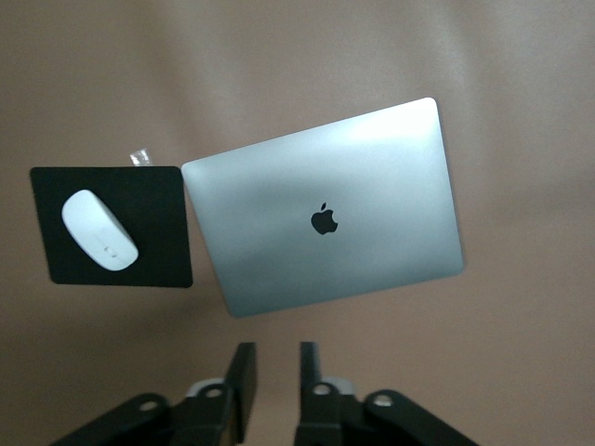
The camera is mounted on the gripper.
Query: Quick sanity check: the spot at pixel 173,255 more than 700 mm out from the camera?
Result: No.
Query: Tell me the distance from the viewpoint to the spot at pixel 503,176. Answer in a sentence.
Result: From the lens, the spot at pixel 503,176 is about 405 mm away.
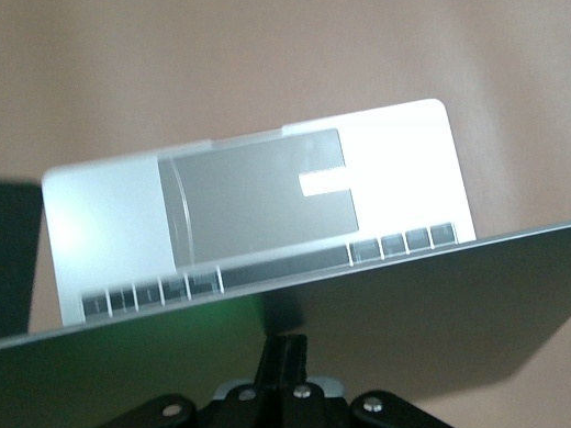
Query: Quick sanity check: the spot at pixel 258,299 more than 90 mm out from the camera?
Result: Yes.
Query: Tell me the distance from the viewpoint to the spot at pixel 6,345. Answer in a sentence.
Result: From the lens, the spot at pixel 6,345 is about 137 mm away.
